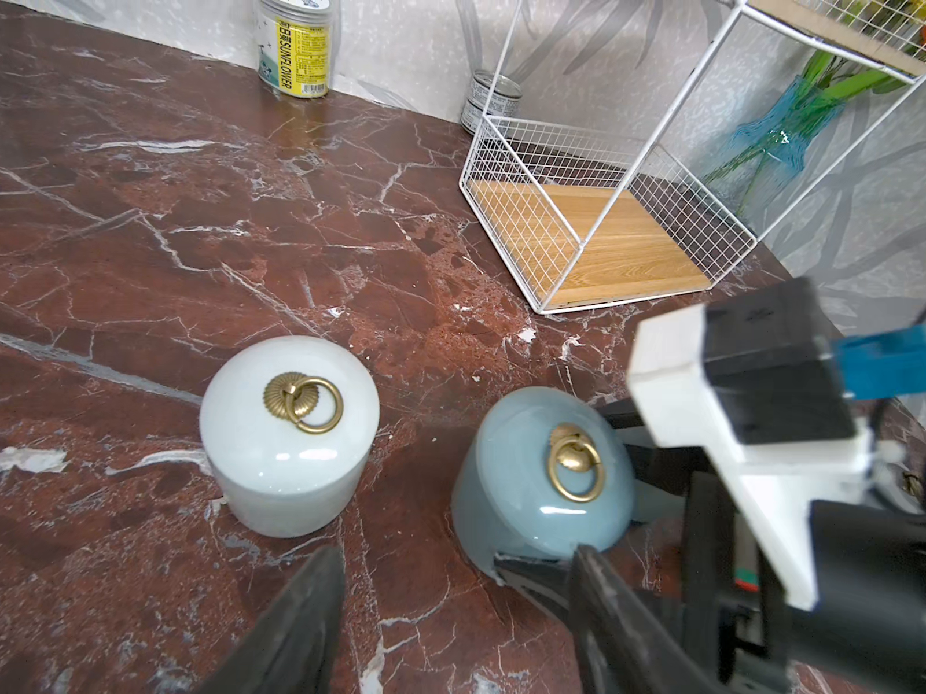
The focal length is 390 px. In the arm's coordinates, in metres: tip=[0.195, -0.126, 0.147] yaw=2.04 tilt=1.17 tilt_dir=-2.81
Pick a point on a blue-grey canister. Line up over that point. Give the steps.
Blue-grey canister: at (541, 497)
Spot straight below the gripper: (368, 626)
Offset right in the picture ~ 0.050 m
Offset up in the picture ~ 0.034 m
Picture right, in the arm's axes = (cos(yaw), sin(yaw)) = (cos(2.04), sin(2.04)) = (-0.452, 0.892)
Picture up, in the arm's axes = (-sin(yaw), cos(yaw)) = (-0.892, -0.452)
Move = offset right * picture right + offset up * picture up = 0.050 * (-0.452, 0.892) + 0.034 * (-0.892, -0.452) = (-0.053, 0.029) m
Target = tip + move = (0.195, -0.126) + (-0.053, 0.029) = (0.142, -0.097) m
Distance to move = sqrt((-0.053)**2 + 0.029**2) = 0.060 m
Lined up already (within 0.02 m)? 0.060 >= 0.02, so no
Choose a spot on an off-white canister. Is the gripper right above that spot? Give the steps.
Off-white canister: at (286, 461)
Spot straight below the gripper: (368, 626)
Offset right in the picture ~ -0.051 m
Offset up in the picture ~ 0.043 m
Picture right, in the arm's axes = (cos(yaw), sin(yaw)) = (cos(2.04), sin(2.04)) = (-0.452, 0.892)
Picture up, in the arm's axes = (-sin(yaw), cos(yaw)) = (-0.892, -0.452)
Move = offset right * picture right + offset up * picture up = -0.051 * (-0.452, 0.892) + 0.043 * (-0.892, -0.452) = (-0.015, -0.065) m
Target = tip + move = (0.195, -0.126) + (-0.015, -0.065) = (0.180, -0.191) m
Distance to move = sqrt((-0.015)**2 + (-0.065)**2) = 0.067 m
Lined up (within 0.02 m)? 0.067 >= 0.02, so no
